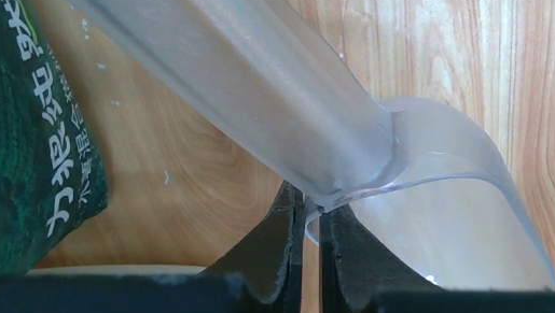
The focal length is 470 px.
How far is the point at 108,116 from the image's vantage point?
19.0 cm

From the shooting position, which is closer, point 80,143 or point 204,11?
point 204,11

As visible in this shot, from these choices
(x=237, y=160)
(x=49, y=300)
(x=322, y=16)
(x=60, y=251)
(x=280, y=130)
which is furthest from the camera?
(x=60, y=251)

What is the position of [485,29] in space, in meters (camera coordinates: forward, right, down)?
(0.167, 0.078, -0.048)

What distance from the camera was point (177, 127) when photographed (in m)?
0.191

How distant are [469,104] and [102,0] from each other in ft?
0.477

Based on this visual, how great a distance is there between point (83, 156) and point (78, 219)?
0.085 ft

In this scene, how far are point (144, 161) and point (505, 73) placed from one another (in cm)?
15.0

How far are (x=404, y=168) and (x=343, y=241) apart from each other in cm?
4.4

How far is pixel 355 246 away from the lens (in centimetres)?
9.1

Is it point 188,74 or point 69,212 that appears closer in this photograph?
point 188,74

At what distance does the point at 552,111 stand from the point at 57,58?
195 mm

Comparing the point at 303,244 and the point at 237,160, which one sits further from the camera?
the point at 237,160

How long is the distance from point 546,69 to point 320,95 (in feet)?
0.382

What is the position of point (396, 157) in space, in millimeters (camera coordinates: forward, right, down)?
(128, 33, 0)

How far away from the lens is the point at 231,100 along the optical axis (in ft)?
0.334

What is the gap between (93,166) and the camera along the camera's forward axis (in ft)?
0.622

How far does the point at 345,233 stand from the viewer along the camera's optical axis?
9.8 centimetres

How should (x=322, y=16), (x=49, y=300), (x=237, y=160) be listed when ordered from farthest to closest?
(x=237, y=160), (x=322, y=16), (x=49, y=300)

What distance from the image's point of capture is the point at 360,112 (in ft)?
0.391

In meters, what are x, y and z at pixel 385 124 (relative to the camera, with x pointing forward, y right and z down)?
(0.129, 0.031, -0.009)

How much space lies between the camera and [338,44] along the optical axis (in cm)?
17.1

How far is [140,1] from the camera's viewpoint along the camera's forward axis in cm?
8.5
